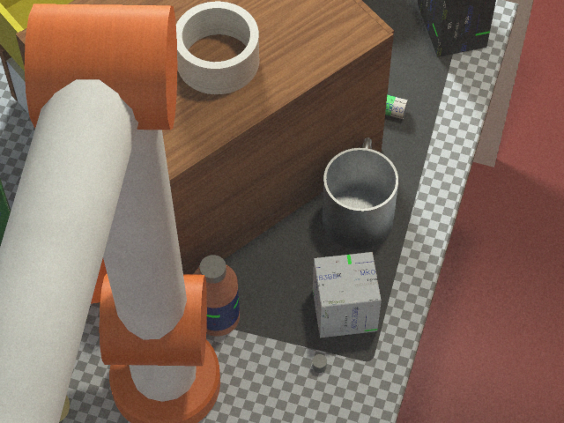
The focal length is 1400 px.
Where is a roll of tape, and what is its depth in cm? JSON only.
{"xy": [212, 25], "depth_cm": 159.7}
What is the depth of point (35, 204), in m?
1.012
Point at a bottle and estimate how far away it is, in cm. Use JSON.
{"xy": [220, 295], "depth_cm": 160.7}
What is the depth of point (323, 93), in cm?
160.2
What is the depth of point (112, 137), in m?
1.043
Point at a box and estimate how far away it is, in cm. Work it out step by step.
Position in the image: (346, 294)
Edges: (313, 298), (379, 290)
Size in pixels = sqrt((379 - 313)**2 + (298 - 290)**2) = 66 px
Physical size ~ 8.2 cm
Distance from the camera = focal length * physical size / size in pixels = 1400 * 8.2 / 66 = 173.9 cm
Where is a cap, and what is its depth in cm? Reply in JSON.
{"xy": [319, 363], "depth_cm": 165.1}
